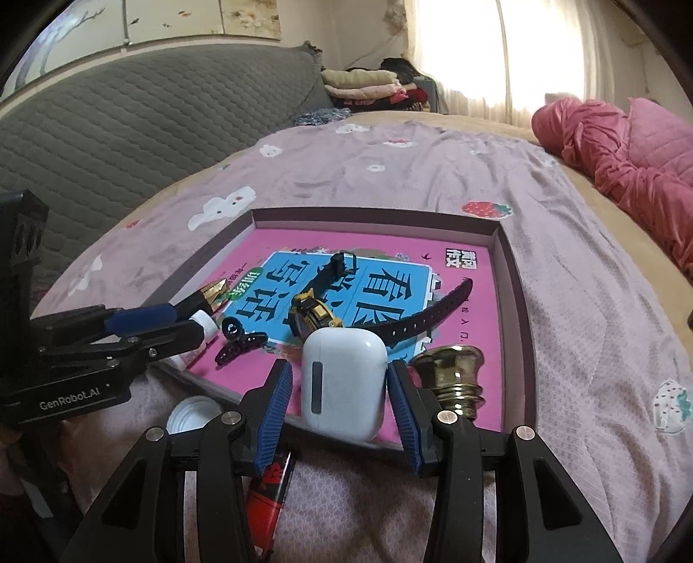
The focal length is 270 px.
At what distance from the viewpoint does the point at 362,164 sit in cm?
48.8

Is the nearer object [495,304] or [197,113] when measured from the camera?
[495,304]

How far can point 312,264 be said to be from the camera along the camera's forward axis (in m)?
0.258

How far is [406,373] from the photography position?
0.100 meters

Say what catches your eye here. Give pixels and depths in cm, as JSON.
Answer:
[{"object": "shallow grey box lid", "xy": [516, 303], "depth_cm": 16.0}, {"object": "white round lid", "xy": [193, 414], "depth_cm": 15.4}, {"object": "white earbud case", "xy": [344, 381], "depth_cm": 10.5}, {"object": "black hair clip", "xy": [238, 342], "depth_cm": 17.9}, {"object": "red-and-black packet", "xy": [271, 490], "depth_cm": 11.5}, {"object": "black-and-yellow watch", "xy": [314, 318], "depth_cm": 15.3}]

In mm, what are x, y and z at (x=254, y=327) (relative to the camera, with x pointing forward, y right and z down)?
(203, -69, 24)

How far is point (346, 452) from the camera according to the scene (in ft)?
0.416

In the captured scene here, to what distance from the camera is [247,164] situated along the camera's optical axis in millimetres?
579

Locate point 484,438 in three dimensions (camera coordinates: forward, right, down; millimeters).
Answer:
(68, 45, 45)

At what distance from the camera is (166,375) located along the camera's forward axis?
0.590 ft

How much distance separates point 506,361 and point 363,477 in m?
0.112

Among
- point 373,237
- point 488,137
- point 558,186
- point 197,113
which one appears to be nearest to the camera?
point 373,237

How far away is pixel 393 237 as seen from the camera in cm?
27.8

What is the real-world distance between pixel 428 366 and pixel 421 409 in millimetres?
47

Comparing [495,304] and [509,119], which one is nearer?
[495,304]

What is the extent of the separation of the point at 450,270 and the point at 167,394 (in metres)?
0.261

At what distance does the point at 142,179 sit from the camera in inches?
22.67

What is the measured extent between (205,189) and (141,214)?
18.7 cm
